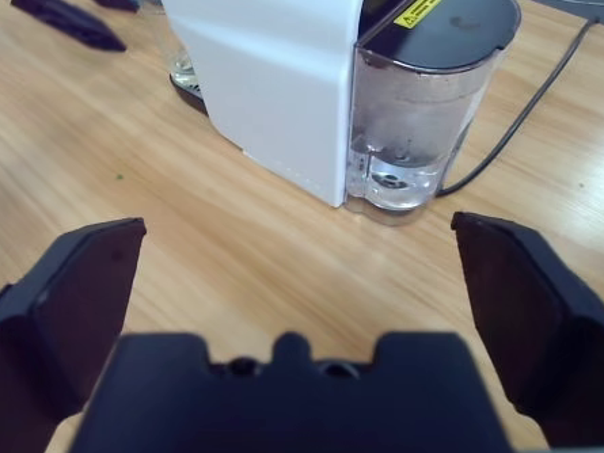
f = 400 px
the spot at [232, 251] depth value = 0.363 m
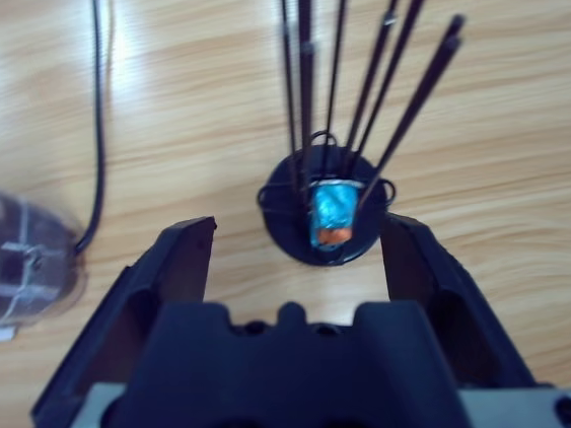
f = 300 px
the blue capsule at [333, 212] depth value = 0.184 m
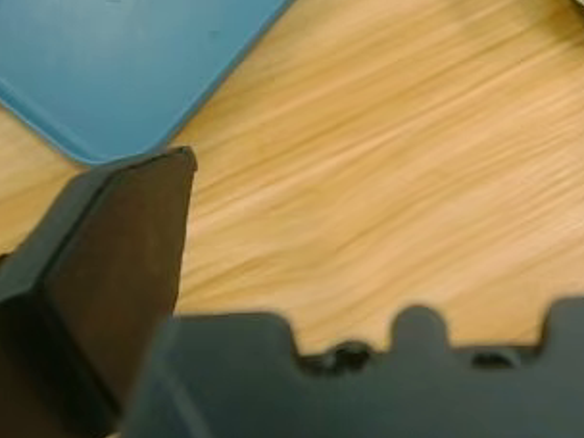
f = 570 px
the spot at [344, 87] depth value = 0.305 m
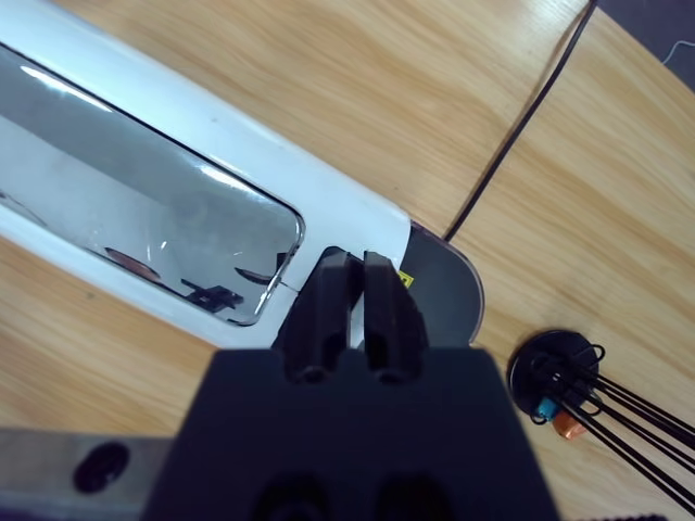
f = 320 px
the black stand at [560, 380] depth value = 0.353 m
